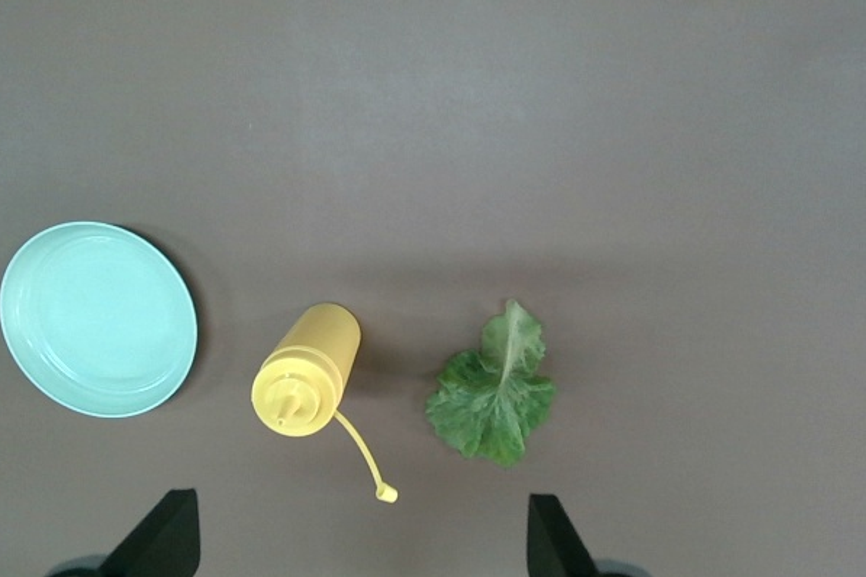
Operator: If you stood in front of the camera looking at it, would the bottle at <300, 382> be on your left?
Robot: No
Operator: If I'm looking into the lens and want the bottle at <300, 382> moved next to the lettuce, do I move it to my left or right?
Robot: Left
